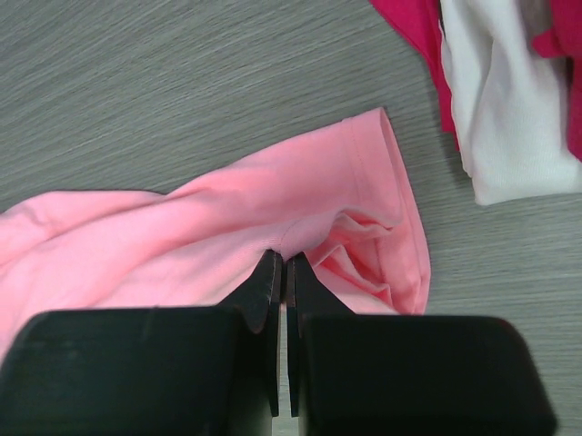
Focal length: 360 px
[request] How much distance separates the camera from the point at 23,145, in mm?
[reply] 333 millimeters
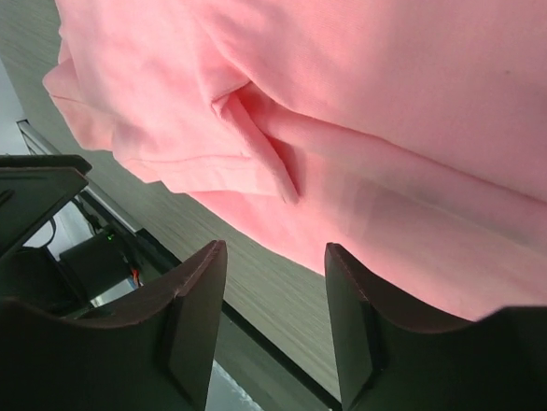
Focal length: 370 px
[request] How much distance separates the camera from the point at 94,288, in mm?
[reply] 391 millimeters
